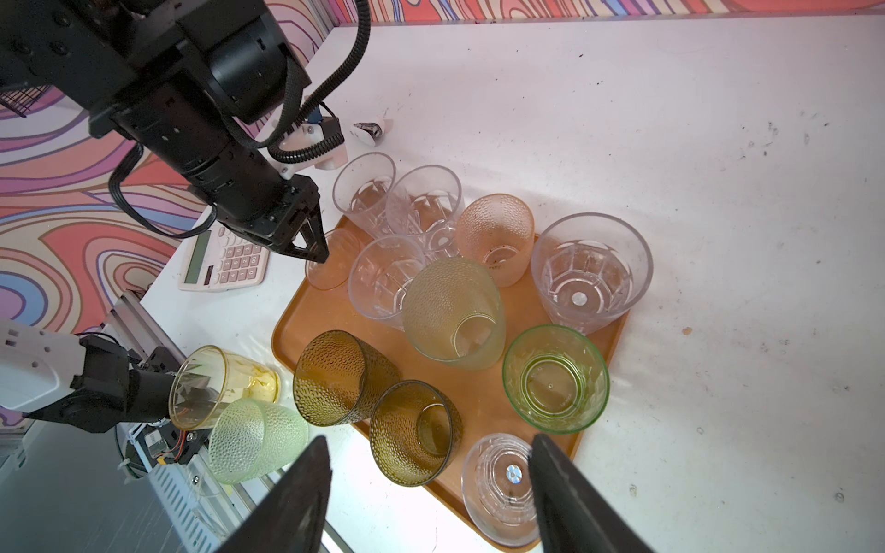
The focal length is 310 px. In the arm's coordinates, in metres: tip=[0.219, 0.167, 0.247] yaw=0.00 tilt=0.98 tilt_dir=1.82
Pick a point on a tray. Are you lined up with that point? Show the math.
Tray: at (318, 312)
Going straight down, the gripper lands at: (497, 443)
Gap right in the picture ≈ -0.233 m
Gap up in the picture ≈ 0.154 m
Picture right, in the arm's axes = (cos(yaw), sin(yaw)) = (cos(0.00), sin(0.00)) = (1.000, 0.000)
Picture up, in the arm's axes = (-sin(yaw), cos(yaw)) = (0.000, 1.000)
Move = gap right × picture right + gap up × picture up = -0.233 × (1.000, 0.000) + 0.154 × (0.000, 1.000) = (-0.233, 0.154) m
Goal = tip + move = (0.219, 0.167) + (-0.233, 0.154) = (-0.014, 0.321) m
Distance to move = √((-0.233)² + 0.154²) = 0.279 m
Lined up (within 0.02 m)? 0.279 ≥ 0.02, so no
